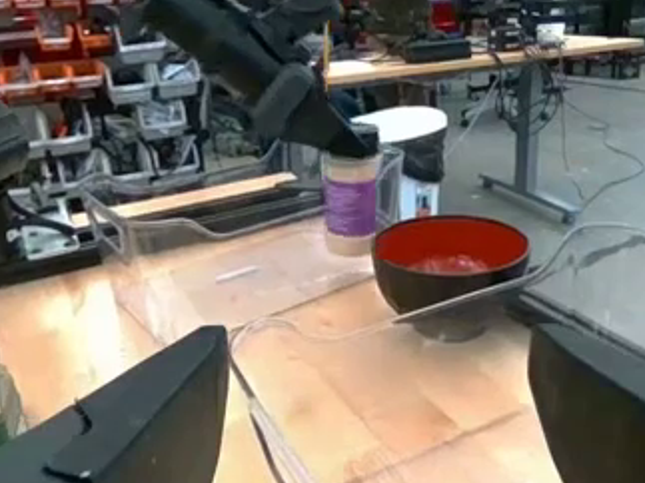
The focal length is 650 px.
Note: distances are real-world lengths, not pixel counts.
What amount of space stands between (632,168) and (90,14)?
2.794 meters

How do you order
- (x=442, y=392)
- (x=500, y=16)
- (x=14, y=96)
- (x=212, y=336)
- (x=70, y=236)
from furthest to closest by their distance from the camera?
(x=500, y=16) > (x=14, y=96) > (x=70, y=236) > (x=442, y=392) > (x=212, y=336)

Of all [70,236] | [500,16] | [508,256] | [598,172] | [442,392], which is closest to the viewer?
[442,392]

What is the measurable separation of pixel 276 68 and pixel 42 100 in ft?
6.010

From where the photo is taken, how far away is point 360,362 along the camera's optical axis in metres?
0.454

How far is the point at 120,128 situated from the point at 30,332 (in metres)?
1.810

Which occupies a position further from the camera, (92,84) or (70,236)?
(92,84)

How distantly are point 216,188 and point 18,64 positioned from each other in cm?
157.8

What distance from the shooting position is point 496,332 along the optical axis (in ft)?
1.567

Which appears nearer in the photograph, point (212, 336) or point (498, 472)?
point (212, 336)

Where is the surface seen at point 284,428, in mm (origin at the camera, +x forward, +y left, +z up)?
(391, 23, -113)

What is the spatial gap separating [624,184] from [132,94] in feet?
7.921

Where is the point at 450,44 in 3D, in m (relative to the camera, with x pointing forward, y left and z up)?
(2.481, -0.489, 0.756)

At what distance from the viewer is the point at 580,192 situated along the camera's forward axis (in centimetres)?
318.7

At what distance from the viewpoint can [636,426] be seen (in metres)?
0.077

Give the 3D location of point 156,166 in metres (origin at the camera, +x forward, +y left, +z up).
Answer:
(2.270, 0.587, 0.264)

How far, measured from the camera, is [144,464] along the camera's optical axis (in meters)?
0.069

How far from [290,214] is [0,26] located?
1735 mm

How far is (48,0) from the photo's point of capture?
1.967m

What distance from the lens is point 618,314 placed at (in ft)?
1.349

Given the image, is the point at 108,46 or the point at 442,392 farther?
the point at 108,46

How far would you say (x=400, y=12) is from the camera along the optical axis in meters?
2.791

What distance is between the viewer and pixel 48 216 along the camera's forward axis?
2.283 ft
